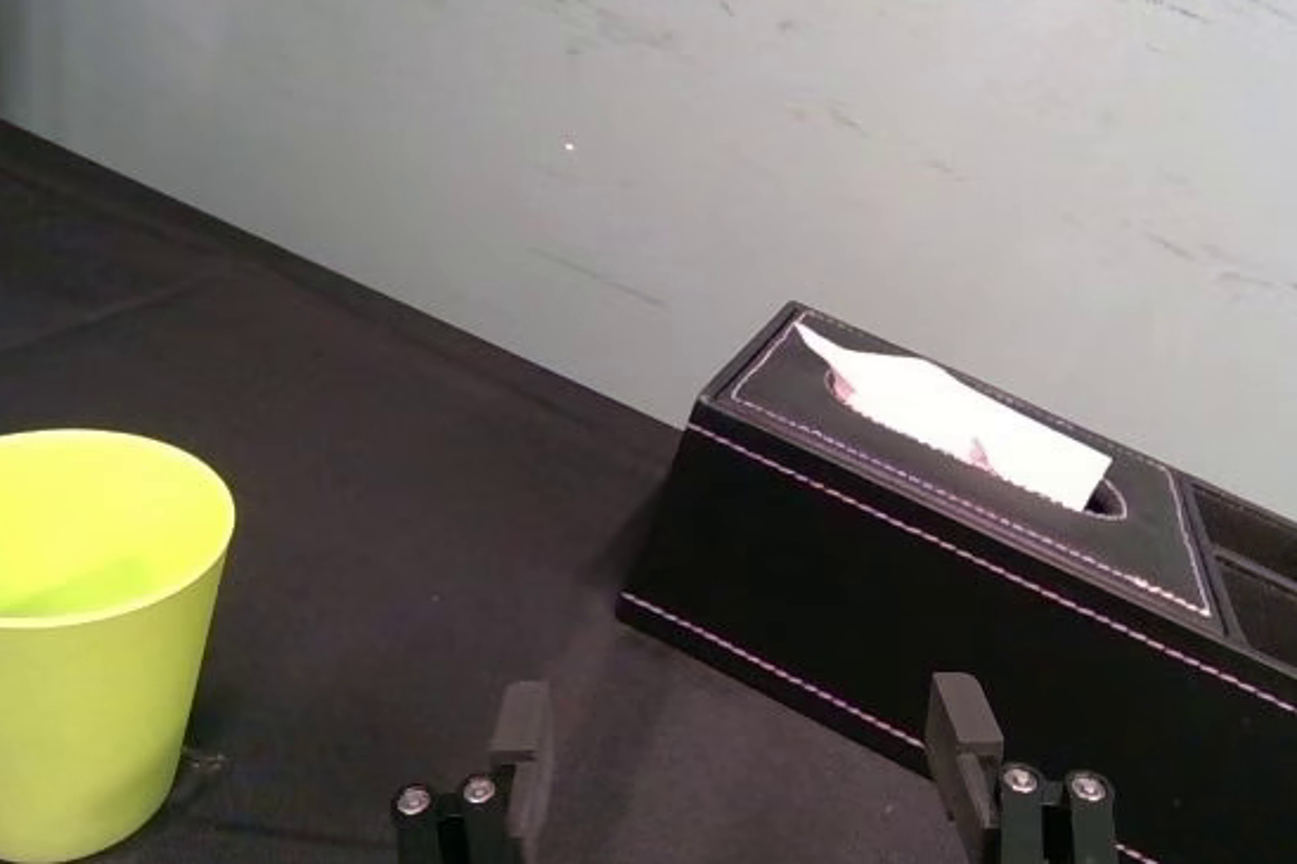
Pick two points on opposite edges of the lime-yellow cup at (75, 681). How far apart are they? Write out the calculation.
Physical span ~ 9.6 cm
Opposite edges: (75, 429), (75, 858)
Apparent span = 858 - 429 = 429 px
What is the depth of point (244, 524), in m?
0.321
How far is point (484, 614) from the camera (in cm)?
32.0
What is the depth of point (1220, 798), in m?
0.281
